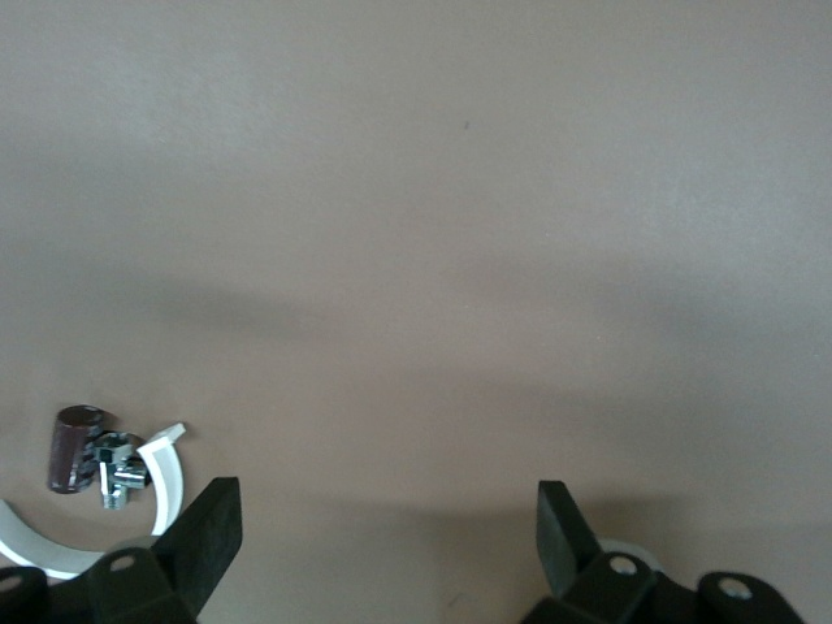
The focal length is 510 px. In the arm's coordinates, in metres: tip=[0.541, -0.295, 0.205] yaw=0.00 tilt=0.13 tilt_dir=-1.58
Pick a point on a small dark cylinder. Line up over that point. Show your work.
Small dark cylinder: pixel (76, 449)
Going straight down, the gripper lands at: (405, 340)
Offset right in the image: about -0.245 m
Offset up in the image: about -0.073 m
Image right, in the arm's axes = (cos(yaw), sin(yaw)) = (cos(0.00), sin(0.00)) = (1.000, 0.000)
Image up, in the arm's axes = (-sin(yaw), cos(yaw)) = (0.000, 1.000)
Move = offset right * image right + offset up * image up = -0.245 * (1.000, 0.000) + (-0.073) * (0.000, 1.000) = (-0.245, -0.073) m
Target = tip + move = (0.541, -0.295) + (-0.245, -0.073) = (0.296, -0.368) m
Distance to move = sqrt((-0.245)^2 + (-0.073)^2) = 0.256 m
Lined up already (within 0.02 m)? 0.256 >= 0.02, so no
